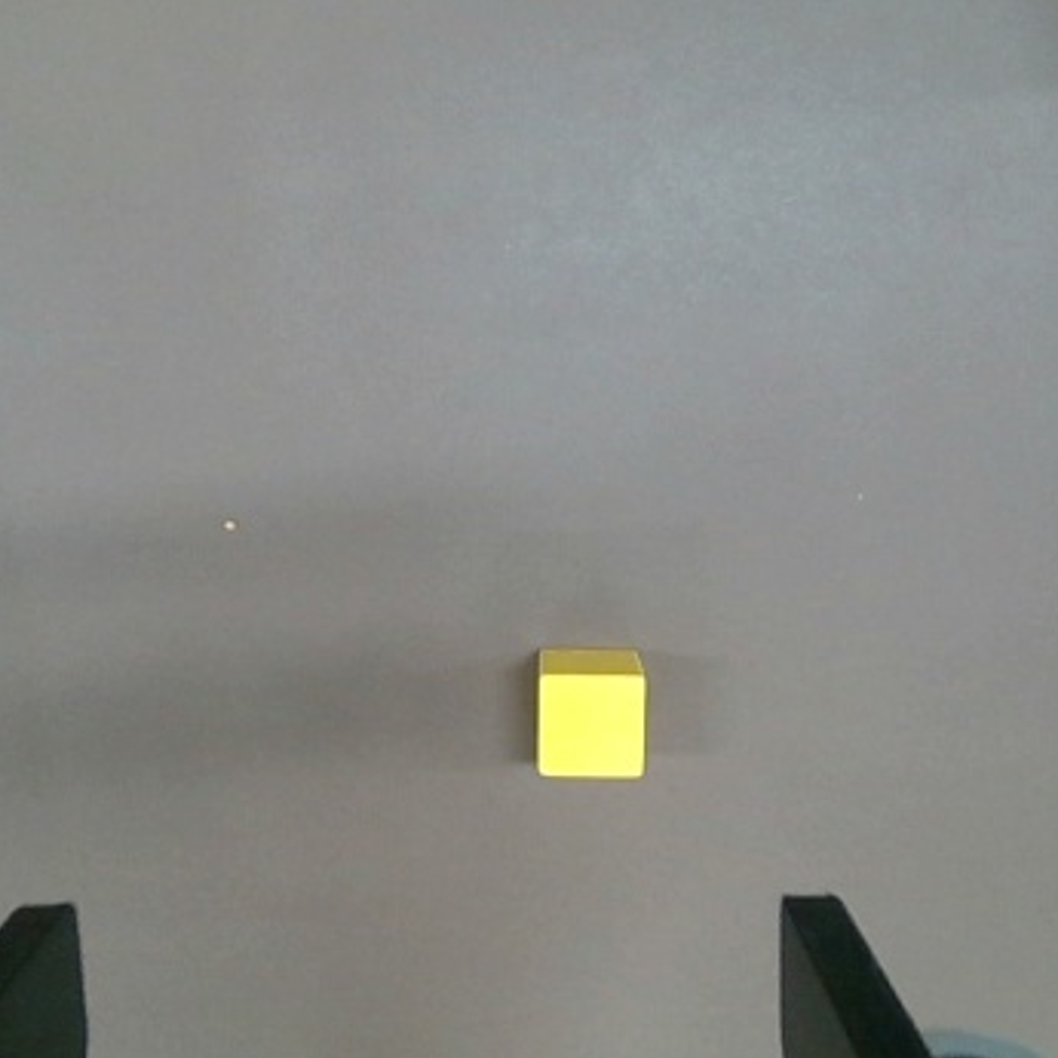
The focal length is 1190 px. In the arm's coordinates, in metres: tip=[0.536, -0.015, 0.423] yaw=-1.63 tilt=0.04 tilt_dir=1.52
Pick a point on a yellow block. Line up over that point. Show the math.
Yellow block: at (587, 685)
Spot straight below the gripper: (511, 511)
Offset right in the image ~ 0.034 m
Offset up in the image ~ -0.073 m
Image right, in the arm's axes = (cos(yaw), sin(yaw)) = (cos(-1.63), sin(-1.63)) = (-0.059, -0.998)
Image up, in the arm's axes = (-sin(yaw), cos(yaw)) = (0.998, -0.059)
Move = offset right * image right + offset up * image up = 0.034 * (-0.059, -0.998) + (-0.073) * (0.998, -0.059) = (-0.075, -0.030) m
New position = tip + move = (0.536, -0.015) + (-0.075, -0.030) = (0.461, -0.045) m
Length of the move = sqrt((-0.075)**2 + (-0.030)**2) = 0.081 m
Lined up before the move (within 0.02 m)? 0.081 >= 0.02, so no
